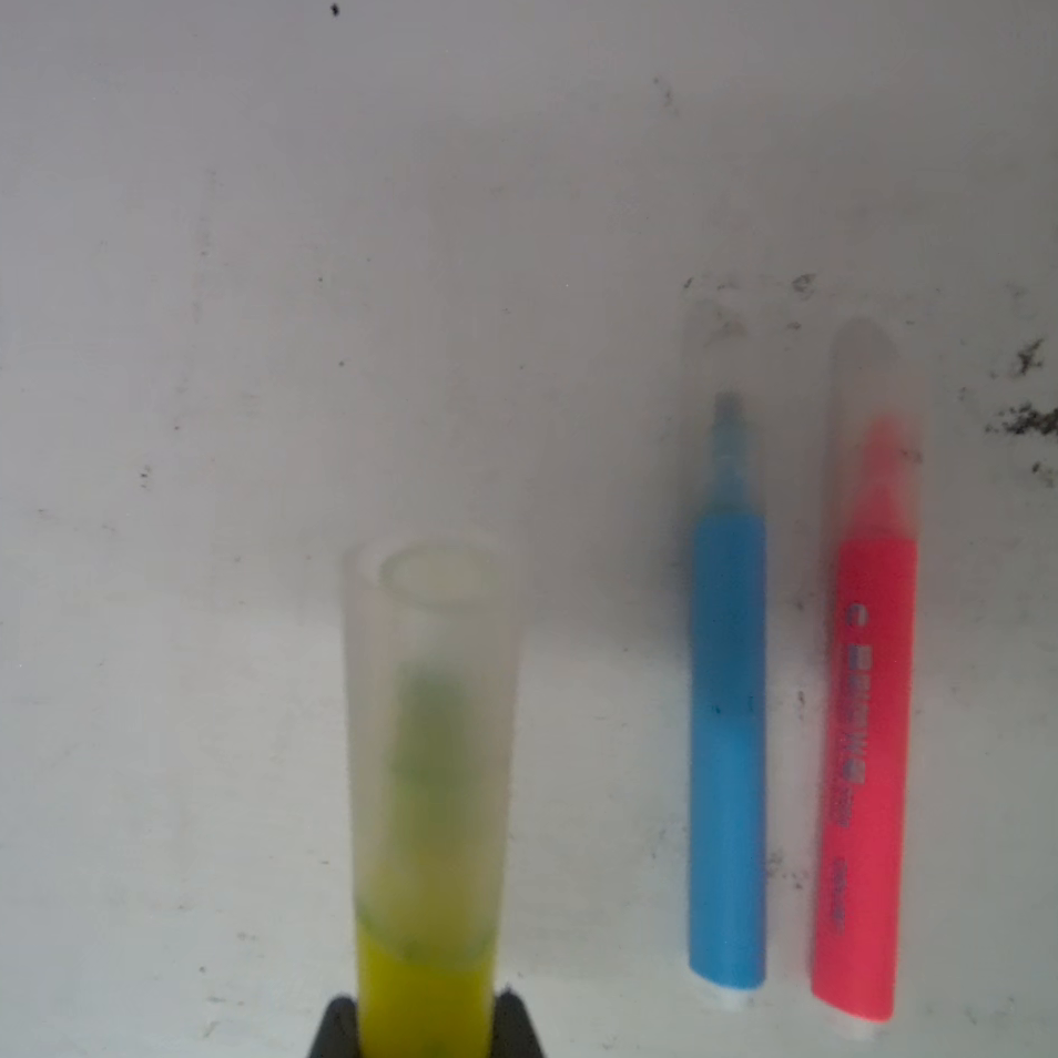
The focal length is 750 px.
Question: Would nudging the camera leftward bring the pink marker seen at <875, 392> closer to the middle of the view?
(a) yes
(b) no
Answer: (b) no

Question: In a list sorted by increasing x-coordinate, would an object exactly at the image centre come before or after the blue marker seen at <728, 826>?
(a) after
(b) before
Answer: (b) before

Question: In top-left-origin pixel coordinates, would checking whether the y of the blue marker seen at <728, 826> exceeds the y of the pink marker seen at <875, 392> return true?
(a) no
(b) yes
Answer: (b) yes

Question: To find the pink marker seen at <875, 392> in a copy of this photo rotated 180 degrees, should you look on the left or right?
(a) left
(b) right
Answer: (a) left

